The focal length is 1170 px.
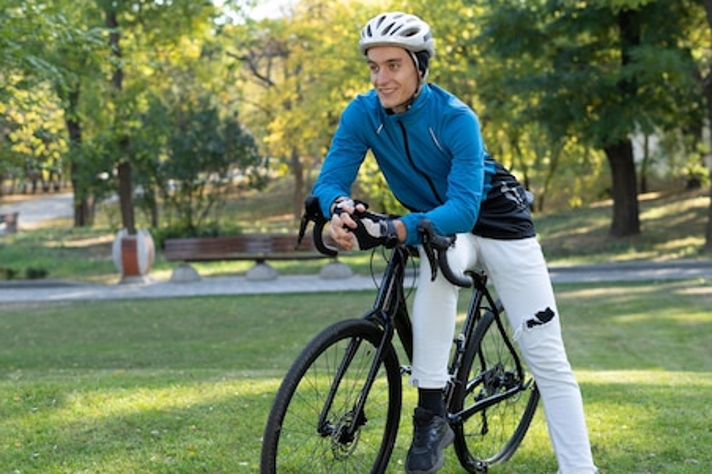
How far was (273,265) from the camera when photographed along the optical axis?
27.5 meters

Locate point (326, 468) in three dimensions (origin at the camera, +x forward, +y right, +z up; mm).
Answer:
(4443, -110, -878)

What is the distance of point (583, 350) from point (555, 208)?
30.5 metres

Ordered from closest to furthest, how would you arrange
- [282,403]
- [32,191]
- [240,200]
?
[282,403], [240,200], [32,191]

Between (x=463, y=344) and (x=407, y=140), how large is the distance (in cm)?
106

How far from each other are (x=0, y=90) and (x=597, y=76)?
50.2ft

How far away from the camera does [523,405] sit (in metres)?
5.60

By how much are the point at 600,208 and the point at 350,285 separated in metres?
16.0

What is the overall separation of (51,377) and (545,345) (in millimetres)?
5226

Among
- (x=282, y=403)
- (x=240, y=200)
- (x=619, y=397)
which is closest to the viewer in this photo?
(x=282, y=403)

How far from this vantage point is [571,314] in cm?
1634

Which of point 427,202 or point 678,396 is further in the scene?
point 678,396

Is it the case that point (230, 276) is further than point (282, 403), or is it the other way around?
point (230, 276)

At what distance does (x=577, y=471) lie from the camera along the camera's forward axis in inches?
174

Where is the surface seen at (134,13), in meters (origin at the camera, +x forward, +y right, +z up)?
(27.93, -5.25, 5.31)

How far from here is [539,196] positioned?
4085 centimetres

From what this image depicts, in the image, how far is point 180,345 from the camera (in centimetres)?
1385

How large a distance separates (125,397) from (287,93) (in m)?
38.3

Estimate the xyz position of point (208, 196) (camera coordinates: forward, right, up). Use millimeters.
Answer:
(32662, -4095, 1138)

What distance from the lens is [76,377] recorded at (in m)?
8.55

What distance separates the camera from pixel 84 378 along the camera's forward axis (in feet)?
26.5

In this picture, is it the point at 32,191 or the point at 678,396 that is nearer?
the point at 678,396

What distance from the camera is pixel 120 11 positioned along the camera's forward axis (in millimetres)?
27629
